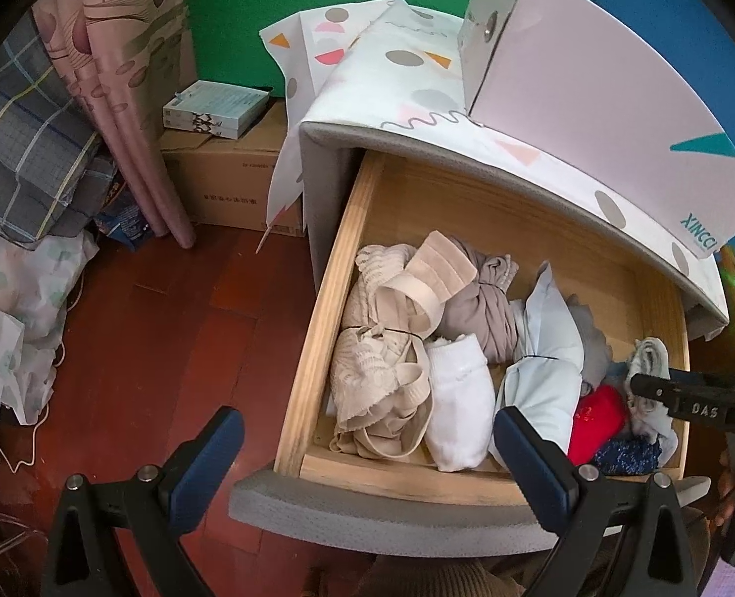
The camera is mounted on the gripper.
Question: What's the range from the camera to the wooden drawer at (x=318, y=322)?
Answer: 7 inches.

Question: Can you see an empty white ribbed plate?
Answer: No.

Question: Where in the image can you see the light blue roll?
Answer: (x=545, y=371)

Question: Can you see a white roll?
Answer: Yes.

